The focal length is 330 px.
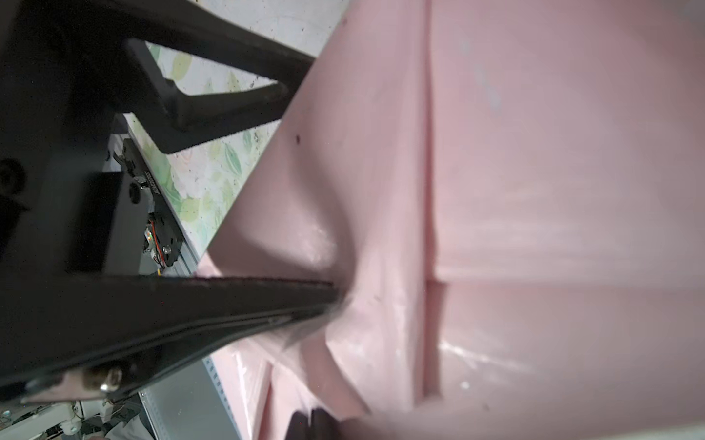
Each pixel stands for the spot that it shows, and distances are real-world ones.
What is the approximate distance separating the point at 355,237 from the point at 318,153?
2.0 centimetres

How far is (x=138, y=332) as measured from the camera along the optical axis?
5.7 cm

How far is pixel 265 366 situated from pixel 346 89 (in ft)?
0.253

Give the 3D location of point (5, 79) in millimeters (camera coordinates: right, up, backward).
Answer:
(-79, 30, -67)

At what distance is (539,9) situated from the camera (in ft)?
0.161

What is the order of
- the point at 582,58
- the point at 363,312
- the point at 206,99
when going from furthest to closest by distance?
1. the point at 206,99
2. the point at 363,312
3. the point at 582,58

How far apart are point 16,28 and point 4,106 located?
0.061ft

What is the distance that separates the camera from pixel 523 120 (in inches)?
1.91

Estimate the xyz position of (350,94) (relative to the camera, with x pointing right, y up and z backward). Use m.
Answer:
(-0.001, 0.023, -0.068)

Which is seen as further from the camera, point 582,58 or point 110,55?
point 110,55

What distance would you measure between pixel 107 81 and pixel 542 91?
4.79 inches

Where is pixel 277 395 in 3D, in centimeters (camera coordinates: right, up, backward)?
(-2.4, -5.1, -9.7)

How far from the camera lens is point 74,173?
0.301 ft

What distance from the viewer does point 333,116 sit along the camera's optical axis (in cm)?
7.2

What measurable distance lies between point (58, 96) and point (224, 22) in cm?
5.0

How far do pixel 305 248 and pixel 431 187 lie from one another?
0.041 m

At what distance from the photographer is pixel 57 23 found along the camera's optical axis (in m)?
0.083

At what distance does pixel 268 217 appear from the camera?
0.094 metres

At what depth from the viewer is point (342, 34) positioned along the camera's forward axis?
0.067m

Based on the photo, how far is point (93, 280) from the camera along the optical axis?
5.6 centimetres

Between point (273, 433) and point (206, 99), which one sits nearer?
point (273, 433)

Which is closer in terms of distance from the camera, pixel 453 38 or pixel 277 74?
pixel 453 38

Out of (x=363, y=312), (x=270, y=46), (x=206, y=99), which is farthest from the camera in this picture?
(x=206, y=99)
